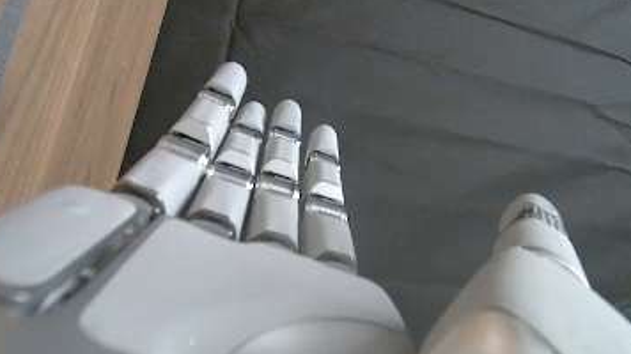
Tell me which of pixel (87,52) and pixel (424,87) sits nearer to the lens.
[a] pixel (87,52)
[b] pixel (424,87)
[a] pixel (87,52)
From where this photo was taken, how far away is pixel (355,131)?
[a] 22.9 cm
[b] 35.2 cm
[c] 83.3 cm
[d] 54.2 cm
[d] 54.2 cm
I'd like the distance from the camera to pixel (50,61).
[a] 48.0 cm
[b] 26.8 cm
[b] 26.8 cm
camera to pixel (137,57) longer than camera to pixel (89,4)?
[a] No
[b] Yes
[b] Yes
